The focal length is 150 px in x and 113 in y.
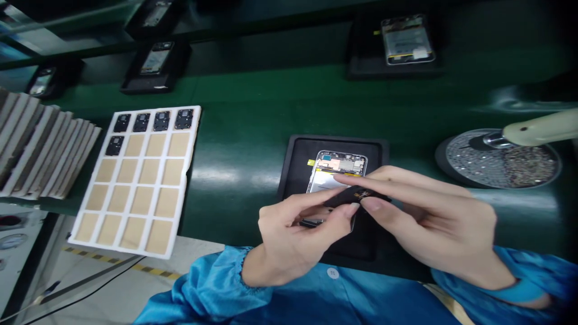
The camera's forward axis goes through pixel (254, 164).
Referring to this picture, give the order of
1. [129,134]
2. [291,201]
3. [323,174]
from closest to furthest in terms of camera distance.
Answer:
[291,201] → [323,174] → [129,134]

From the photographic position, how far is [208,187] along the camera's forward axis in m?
0.295

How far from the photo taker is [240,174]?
0.937ft

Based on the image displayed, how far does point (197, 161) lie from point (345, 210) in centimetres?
28.7

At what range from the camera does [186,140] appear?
0.324 meters

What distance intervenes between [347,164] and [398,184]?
0.118 m

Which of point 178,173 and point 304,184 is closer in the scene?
point 304,184

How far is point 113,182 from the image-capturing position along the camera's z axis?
0.340 metres

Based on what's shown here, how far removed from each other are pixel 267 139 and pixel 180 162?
0.646ft

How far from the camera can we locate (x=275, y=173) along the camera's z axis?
0.271m

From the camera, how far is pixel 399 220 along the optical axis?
0.110 metres

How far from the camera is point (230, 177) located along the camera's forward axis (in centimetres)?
28.9

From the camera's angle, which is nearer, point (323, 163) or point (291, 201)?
point (291, 201)

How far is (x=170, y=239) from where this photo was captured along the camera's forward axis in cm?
27.1

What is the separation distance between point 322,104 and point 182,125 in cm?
31.2

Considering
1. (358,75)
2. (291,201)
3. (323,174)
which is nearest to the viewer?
(291,201)

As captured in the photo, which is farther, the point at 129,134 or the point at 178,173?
the point at 129,134

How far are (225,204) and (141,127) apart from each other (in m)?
0.334

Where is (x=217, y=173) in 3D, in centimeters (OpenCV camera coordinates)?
(-7.5, 2.4, 29.8)

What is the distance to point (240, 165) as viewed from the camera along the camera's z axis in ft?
0.955

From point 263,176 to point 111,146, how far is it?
1.317ft

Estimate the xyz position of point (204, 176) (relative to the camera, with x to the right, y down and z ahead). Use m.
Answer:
(-0.103, 0.032, 0.304)

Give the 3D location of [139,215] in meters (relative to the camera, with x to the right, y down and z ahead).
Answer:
(-0.236, 0.140, 0.302)
